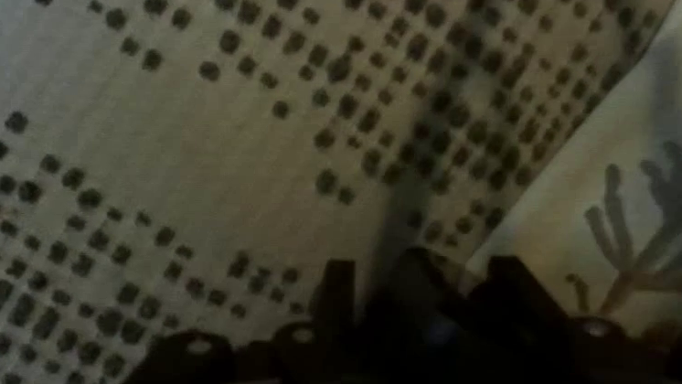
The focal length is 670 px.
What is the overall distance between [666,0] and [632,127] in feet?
0.130

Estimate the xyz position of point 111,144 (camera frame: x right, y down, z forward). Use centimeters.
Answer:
(-5.7, -1.2, 16.6)

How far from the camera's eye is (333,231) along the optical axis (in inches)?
6.90

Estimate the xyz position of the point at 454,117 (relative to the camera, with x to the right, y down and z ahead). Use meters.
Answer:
(0.030, -0.020, 0.181)

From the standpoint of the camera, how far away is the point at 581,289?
0.590 ft

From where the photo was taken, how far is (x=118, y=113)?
0.544ft

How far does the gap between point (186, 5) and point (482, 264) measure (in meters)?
0.104

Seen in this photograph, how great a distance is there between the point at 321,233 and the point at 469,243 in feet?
0.140

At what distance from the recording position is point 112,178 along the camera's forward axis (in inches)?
6.52

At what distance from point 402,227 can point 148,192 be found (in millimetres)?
67

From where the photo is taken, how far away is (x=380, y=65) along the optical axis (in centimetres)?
17.6

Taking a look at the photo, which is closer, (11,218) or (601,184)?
(11,218)

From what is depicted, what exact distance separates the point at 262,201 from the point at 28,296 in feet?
0.209

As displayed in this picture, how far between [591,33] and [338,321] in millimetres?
109

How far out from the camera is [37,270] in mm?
164

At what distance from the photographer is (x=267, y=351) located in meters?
0.122

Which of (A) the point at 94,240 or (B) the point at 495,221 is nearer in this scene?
(A) the point at 94,240

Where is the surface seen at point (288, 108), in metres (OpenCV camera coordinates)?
(-0.014, -0.021, 0.171)

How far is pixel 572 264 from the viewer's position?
0.597ft

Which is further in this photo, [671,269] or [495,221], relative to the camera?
[495,221]

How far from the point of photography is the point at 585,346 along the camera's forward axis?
130 mm
